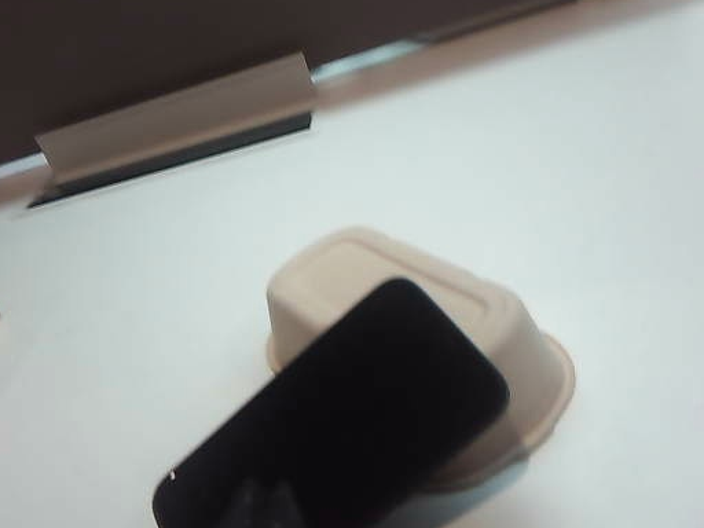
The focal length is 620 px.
Operator: In terms of depth, which comes first from the camera: pixel column 670, row 235 or pixel column 618, row 134?
A: pixel column 618, row 134
B: pixel column 670, row 235
Robot: B
Operator: Give the depth of pixel column 322, row 376 relative to the camera.
A: 0.283 m
B: 0.063 m
C: 0.133 m
Robot: A
Operator: In terms of distance from the camera, does pixel column 156, row 356 exceed pixel column 343, row 385?
A: No
B: Yes
Robot: B
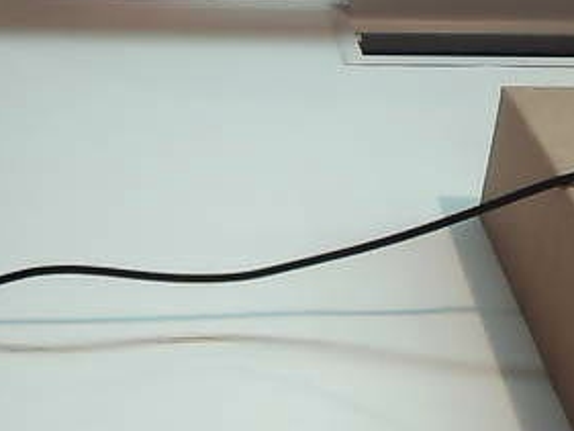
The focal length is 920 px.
Operator: In terms of depth, which comes first from the camera: pixel column 558, row 201 or pixel column 223, row 3?
A: pixel column 558, row 201
B: pixel column 223, row 3
Robot: A
Operator: Give the depth of pixel column 487, row 9 relative to the camera.
A: 0.445 m
B: 0.161 m
C: 0.268 m
D: 0.740 m
Robot: D
